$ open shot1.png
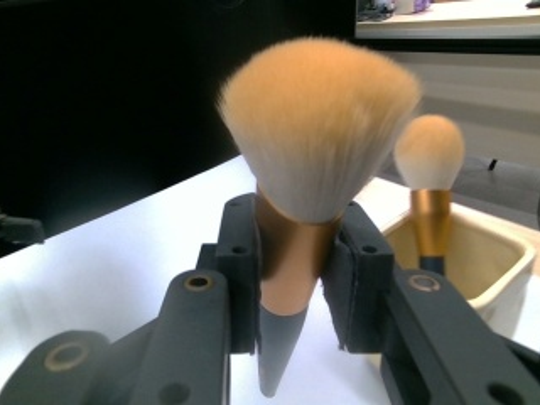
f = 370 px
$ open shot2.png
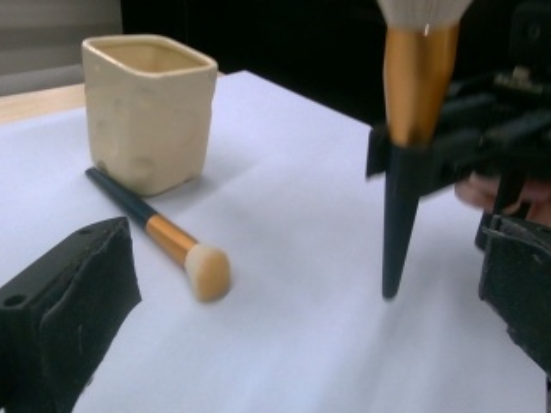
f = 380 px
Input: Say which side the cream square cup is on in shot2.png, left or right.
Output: left
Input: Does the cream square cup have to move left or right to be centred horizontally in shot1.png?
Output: left
